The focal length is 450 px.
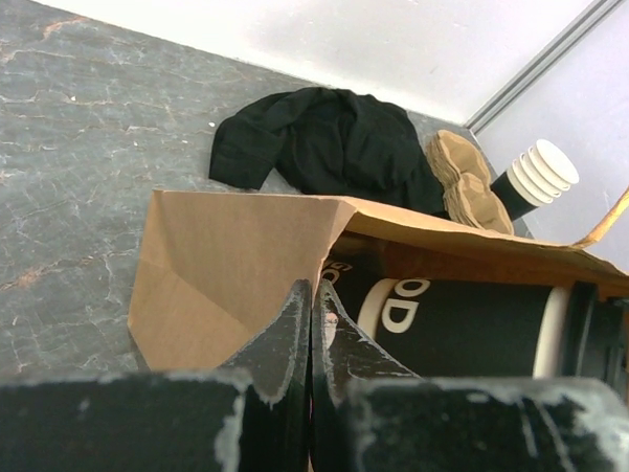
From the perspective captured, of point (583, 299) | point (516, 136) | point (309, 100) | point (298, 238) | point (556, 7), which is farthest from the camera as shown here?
point (516, 136)

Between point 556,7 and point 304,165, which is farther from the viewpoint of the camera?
point 556,7

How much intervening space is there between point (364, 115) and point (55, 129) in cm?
37.8

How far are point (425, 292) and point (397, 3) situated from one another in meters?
0.620

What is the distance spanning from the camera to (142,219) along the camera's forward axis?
0.450 metres

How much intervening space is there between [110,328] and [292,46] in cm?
53.6

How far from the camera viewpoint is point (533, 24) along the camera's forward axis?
829 millimetres

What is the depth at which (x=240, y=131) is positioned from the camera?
54.8 cm

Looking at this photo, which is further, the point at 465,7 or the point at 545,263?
the point at 465,7

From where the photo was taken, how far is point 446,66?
862 millimetres

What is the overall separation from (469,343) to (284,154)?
1.324ft

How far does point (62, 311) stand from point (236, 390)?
1.272 feet

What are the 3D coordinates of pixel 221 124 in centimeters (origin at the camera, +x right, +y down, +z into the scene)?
(-11.7, -14.1, 56.9)

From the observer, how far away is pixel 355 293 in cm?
27.4

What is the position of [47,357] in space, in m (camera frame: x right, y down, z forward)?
(-0.202, 0.092, 0.342)

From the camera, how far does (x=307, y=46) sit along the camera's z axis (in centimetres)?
73.6

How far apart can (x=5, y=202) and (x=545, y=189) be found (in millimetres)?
700

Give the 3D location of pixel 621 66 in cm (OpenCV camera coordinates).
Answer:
(55.3, -30.6, 80.1)

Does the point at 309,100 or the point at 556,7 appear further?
the point at 556,7

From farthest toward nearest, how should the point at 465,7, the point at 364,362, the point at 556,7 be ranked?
the point at 556,7 → the point at 465,7 → the point at 364,362

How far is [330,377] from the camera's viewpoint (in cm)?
7.4

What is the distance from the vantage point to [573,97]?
0.868 m

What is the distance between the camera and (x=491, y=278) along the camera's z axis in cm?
24.2
